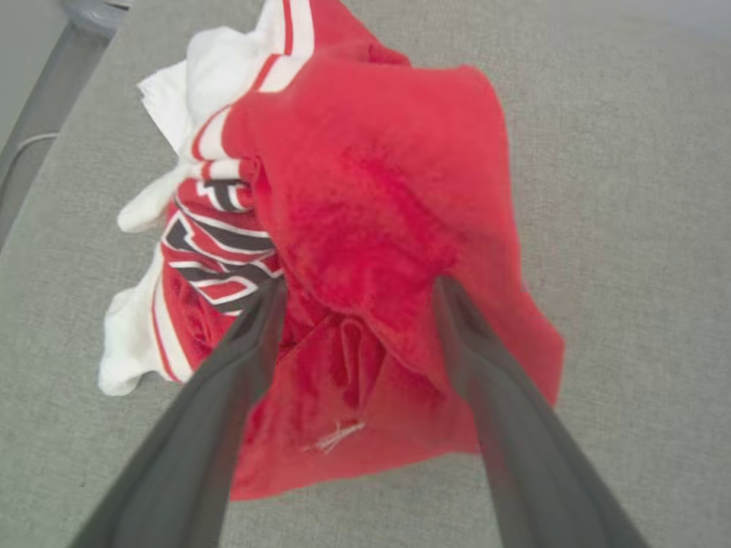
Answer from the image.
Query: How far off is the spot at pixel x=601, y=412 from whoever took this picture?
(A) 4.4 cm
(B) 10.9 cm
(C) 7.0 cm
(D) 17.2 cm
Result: (D)
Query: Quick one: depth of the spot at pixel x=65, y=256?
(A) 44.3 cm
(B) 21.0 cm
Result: (B)
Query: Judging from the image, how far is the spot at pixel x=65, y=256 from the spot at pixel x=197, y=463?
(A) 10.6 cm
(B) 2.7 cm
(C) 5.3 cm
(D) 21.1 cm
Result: (D)
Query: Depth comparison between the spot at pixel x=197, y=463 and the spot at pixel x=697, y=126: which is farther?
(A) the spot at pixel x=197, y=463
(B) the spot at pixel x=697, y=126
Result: (B)
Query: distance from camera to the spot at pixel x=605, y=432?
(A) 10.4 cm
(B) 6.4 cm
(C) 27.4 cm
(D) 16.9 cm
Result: (D)
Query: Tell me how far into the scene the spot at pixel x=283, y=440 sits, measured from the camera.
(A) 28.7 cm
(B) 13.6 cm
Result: (B)
